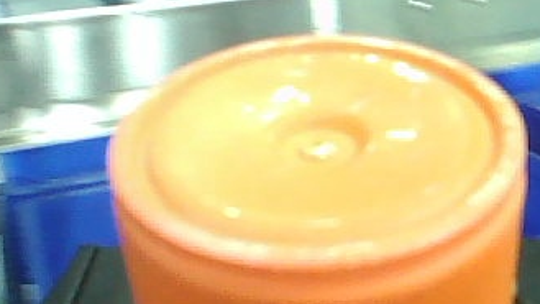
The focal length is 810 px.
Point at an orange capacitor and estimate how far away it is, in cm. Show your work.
Position in the image: (317, 202)
Opposite edges: (127, 266), (517, 266)
Apparent size = 517 − 127 = 390 px
True size ≈ 4.0 cm
Depth = focal length × true size / apparent size = 810 × 4.0 / 390 = 8.3 cm
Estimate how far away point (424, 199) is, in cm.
7.8
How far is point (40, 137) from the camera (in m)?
0.655
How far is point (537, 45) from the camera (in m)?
0.819
